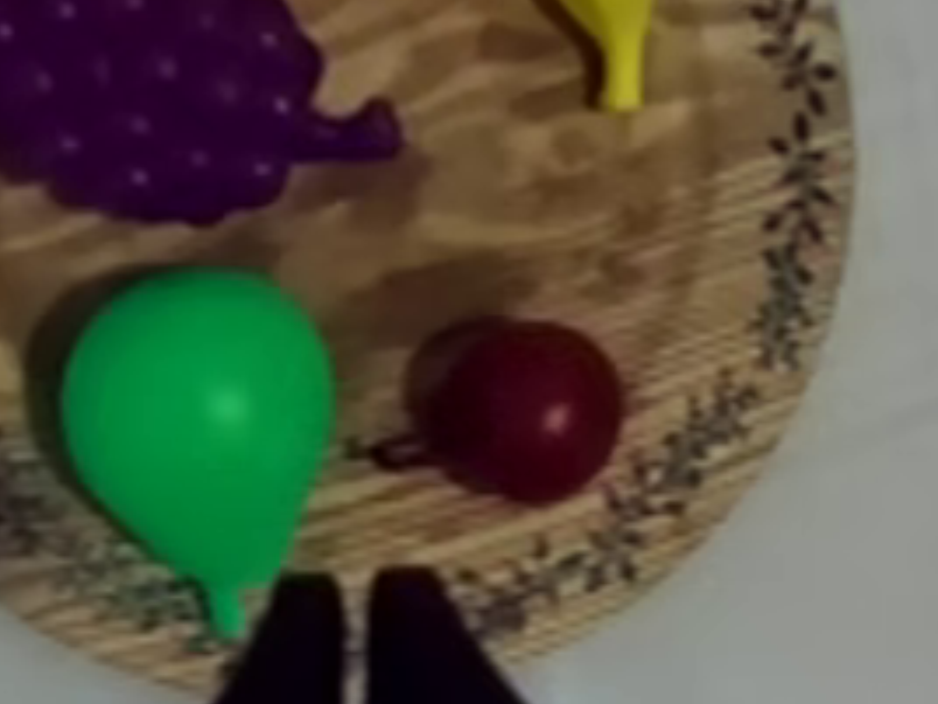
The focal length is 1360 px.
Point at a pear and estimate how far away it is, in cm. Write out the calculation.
Pixel: (197, 418)
Edges: (104, 303), (298, 514)
Apparent span = sqrt((298 - 104)**2 + (514 - 303)**2) = 287 px
True span ~ 7.3 cm
Depth = focal length * true span / apparent span = 1360 * 7.3 / 287 = 34.6 cm
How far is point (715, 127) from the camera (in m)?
0.413
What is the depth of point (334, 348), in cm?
39.2
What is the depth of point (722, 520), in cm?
42.7
